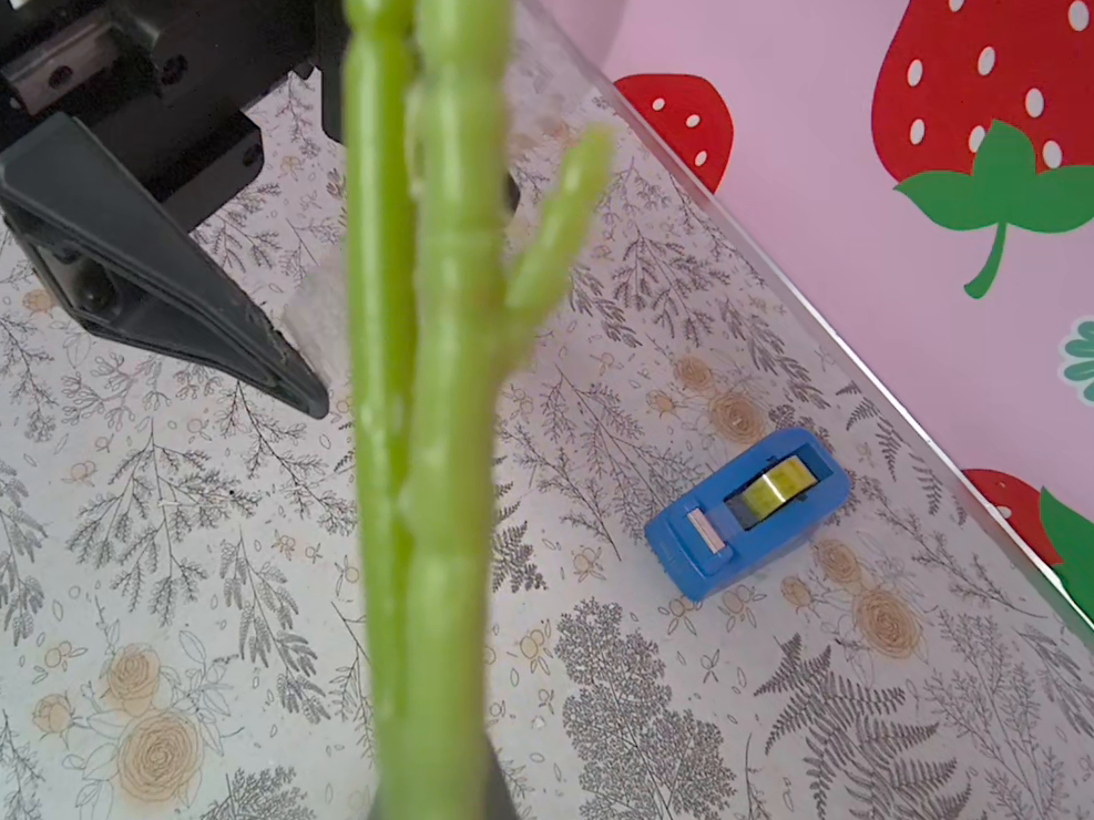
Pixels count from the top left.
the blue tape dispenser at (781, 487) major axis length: 124 mm.
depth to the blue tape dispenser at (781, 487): 442 mm.
